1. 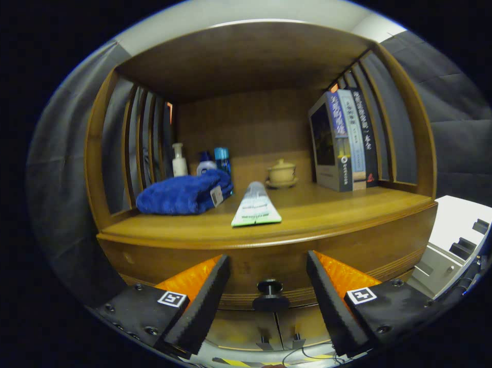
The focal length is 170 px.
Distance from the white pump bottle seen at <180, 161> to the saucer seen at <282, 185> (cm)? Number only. 31.7
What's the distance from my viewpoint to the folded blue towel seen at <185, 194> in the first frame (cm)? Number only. 27.5
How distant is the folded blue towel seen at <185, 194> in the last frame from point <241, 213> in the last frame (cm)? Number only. 11.5
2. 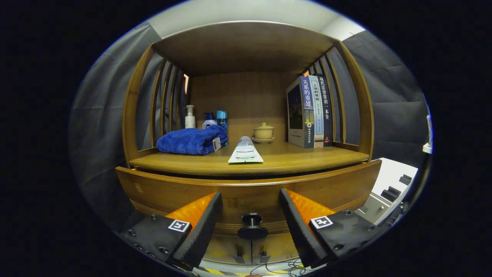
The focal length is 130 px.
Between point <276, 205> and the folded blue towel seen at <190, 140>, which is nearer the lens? point <276, 205>
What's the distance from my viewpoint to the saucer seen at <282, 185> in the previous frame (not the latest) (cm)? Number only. 42.8
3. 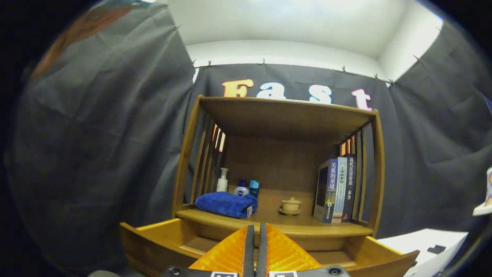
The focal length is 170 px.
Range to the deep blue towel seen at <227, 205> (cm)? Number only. 45.7
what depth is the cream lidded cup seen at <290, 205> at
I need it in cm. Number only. 55.4
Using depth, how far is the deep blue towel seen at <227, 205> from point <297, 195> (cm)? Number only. 33.2
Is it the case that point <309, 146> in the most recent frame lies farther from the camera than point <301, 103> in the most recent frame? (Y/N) Y
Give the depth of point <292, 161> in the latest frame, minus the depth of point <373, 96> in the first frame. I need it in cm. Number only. 45.7
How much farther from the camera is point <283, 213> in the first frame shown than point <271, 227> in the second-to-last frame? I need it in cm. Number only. 7.4
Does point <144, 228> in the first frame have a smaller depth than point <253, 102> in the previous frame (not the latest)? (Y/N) Y
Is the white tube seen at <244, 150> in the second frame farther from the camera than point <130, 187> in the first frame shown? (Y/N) N
